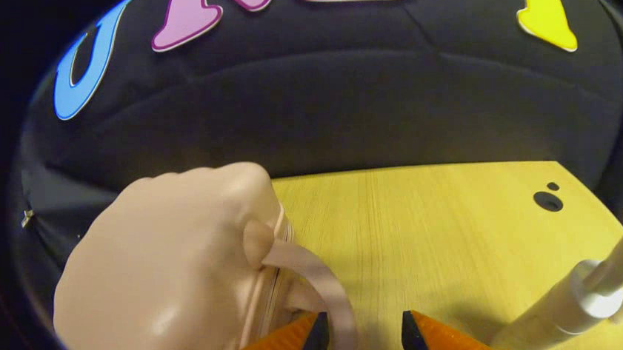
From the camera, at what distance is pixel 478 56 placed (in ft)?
0.876

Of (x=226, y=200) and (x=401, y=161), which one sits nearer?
(x=226, y=200)

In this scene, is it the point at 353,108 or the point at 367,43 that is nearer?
the point at 367,43

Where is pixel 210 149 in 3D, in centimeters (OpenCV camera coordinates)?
(-19.3, -5.8, 42.5)

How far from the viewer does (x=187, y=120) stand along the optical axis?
0.403 m

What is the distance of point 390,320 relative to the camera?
16.7 cm

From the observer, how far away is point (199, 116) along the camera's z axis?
0.397m

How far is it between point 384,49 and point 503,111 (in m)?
0.242

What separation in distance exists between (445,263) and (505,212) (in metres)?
0.142

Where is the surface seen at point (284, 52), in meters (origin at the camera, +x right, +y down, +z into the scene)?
(-0.052, -0.207, 0.312)

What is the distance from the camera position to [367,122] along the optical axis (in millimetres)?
368

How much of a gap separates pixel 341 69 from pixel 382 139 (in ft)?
0.478

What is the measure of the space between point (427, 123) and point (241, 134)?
1.026ft

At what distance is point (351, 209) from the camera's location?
1.092ft

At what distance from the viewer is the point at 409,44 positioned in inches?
11.14

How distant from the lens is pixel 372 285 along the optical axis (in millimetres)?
208

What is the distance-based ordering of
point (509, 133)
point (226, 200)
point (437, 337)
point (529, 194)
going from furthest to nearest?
point (509, 133), point (529, 194), point (226, 200), point (437, 337)

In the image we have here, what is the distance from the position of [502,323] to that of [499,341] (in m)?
0.039

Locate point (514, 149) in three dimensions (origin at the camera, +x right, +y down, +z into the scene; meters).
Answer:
(0.377, -0.075, 0.337)

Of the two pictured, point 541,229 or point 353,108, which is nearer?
point 541,229

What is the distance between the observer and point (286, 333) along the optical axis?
0.322 feet

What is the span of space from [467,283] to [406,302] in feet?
0.225

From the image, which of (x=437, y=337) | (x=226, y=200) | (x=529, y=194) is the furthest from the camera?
(x=529, y=194)
